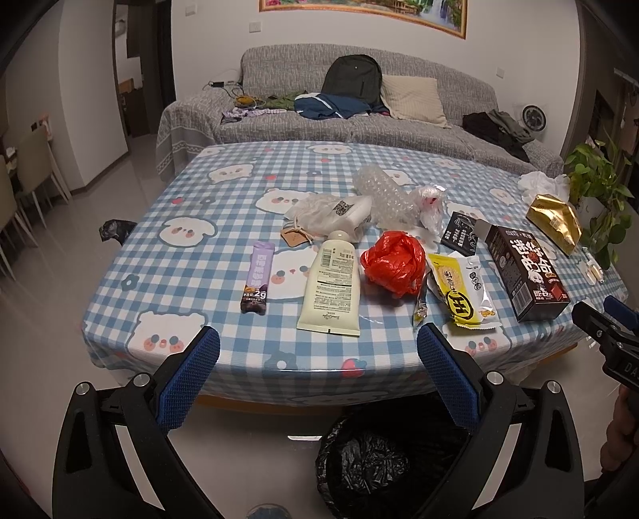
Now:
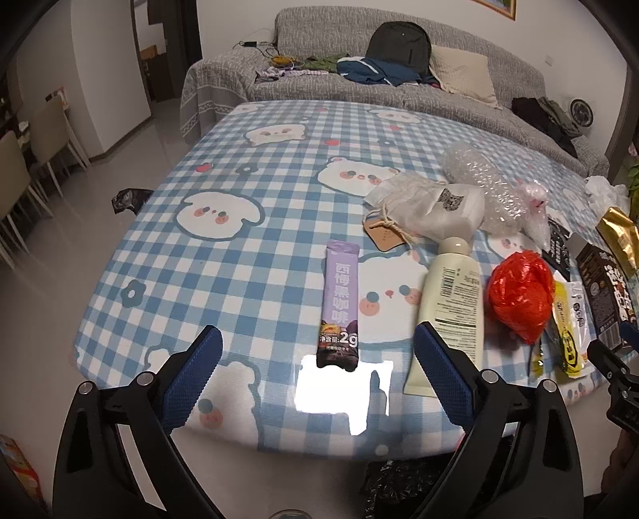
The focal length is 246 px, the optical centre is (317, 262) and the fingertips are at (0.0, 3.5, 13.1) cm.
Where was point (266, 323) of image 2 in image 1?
[214, 291]
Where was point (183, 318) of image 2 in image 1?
[163, 293]
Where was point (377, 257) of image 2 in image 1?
[287, 250]
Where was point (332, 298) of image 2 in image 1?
[252, 273]
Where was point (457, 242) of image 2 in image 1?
[339, 234]
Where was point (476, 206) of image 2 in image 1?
[359, 208]
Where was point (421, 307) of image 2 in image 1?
[309, 276]
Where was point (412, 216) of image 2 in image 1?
[313, 222]
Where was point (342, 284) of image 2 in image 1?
[260, 266]
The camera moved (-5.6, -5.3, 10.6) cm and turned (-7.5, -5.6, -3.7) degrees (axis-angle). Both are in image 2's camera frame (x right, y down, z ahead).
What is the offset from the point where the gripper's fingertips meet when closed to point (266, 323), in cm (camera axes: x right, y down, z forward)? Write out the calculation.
Same point in image 1: (214, 291)
Lens distortion: small
Corrected for the turn = (214, 291) rotated by (7.5, 5.6, 3.7) degrees = (241, 253)
Disparity in y = 253 - 323 = -70 px
Pixels from centre = 253 - 262 = -9 px
Depth = (focal length · move down - pixels from centre · move ahead) / disparity = (246 · (-5.3) - (-9) · 10.6) / (-70) = (-1303.8 - (-95.4)) / (-70) = -1208.4 / (-70) = 17.3 cm
Right of the camera ≈ -3.7 cm
Down from the camera ≈ 4.5 cm
Offset = (right, down, depth) - fingertips = (-3.7, 4.5, 17.3) - (0.0, 3.5, 13.1) = (-3.7, 1.0, 4.2) cm
Between the fingers? no
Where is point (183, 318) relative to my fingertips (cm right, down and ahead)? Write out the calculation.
Same point in image 1: (163, 293)
Lens distortion: noticeable, but triangulation still works here
Corrected for the turn = (163, 293) rotated by (7.5, 5.6, 3.7) degrees = (195, 251)
Disparity in y = 251 - 318 = -67 px
Pixels from centre = 251 - 262 = -11 px
Depth = (focal length · move down - pixels from centre · move ahead) / disparity = (246 · (-5.3) - (-11) · 10.6) / (-67) = (-1303.8 - (-116.6)) / (-67) = -1187.2 / (-67) = 17.7 cm
Right of the camera ≈ -11.1 cm
Down from the camera ≈ 4.6 cm
Offset = (right, down, depth) - fingertips = (-11.1, 4.6, 17.7) - (0.0, 3.5, 13.1) = (-11.1, 1.1, 4.6) cm
Between the fingers? no
